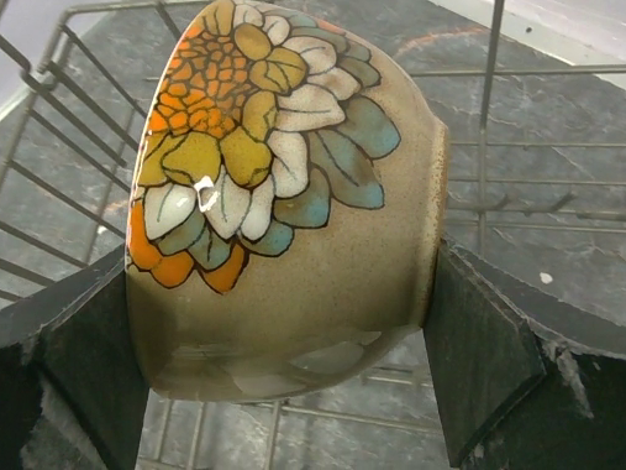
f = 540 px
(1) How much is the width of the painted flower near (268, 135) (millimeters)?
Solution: roughly 50 millimeters
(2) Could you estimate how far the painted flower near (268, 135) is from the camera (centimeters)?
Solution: roughly 10.8 centimeters
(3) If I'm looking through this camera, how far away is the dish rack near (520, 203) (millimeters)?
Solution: roughly 353 millimeters
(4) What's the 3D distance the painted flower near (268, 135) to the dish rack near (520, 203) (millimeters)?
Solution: roughly 291 millimeters
